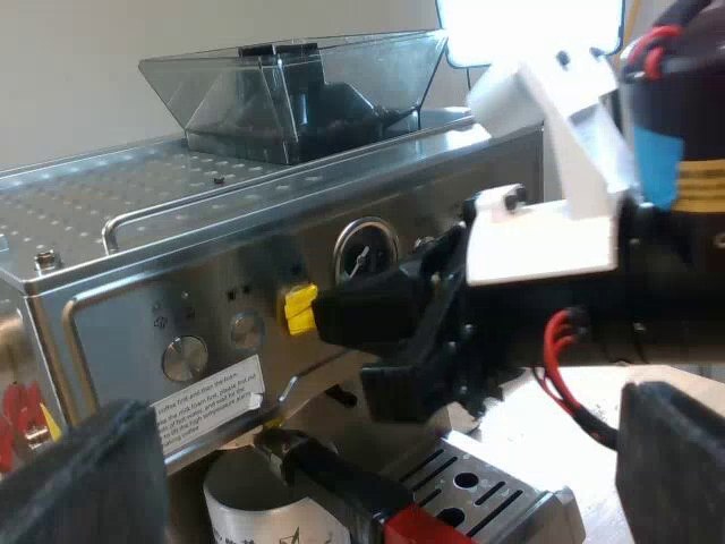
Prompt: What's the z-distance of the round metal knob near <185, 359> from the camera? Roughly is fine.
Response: 11 inches

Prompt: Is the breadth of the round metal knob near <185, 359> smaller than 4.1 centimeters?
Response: yes

